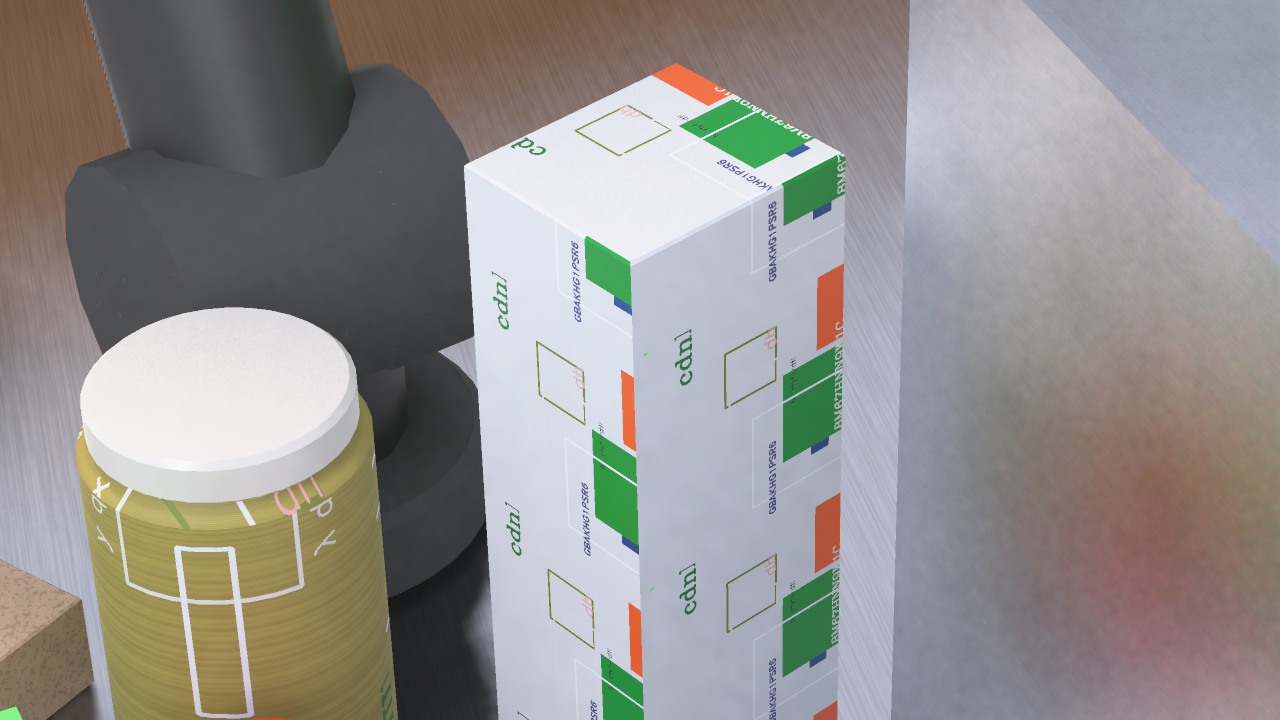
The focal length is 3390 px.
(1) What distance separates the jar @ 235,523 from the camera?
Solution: Roughly 95.0 cm.
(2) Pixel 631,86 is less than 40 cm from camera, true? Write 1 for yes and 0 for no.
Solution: 0
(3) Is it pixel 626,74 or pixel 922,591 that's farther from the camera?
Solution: Pixel 626,74.
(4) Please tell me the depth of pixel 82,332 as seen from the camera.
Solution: Roughly 123.4 cm.
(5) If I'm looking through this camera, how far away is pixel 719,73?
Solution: Roughly 137.3 cm.
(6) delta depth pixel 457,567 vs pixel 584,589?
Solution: Roughly 17.7 cm.
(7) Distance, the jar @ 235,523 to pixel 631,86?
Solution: Roughly 16.6 cm.
